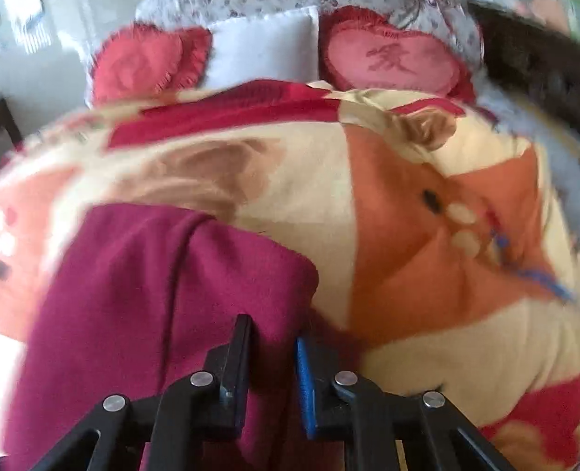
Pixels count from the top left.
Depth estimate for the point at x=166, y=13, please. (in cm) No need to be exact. About 62 cm
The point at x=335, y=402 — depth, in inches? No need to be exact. About 3 in
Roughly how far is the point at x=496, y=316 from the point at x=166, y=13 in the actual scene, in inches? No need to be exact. About 39 in
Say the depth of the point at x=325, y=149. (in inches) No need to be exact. About 10 in
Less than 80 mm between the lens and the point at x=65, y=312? No
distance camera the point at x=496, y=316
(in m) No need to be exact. About 0.17 m
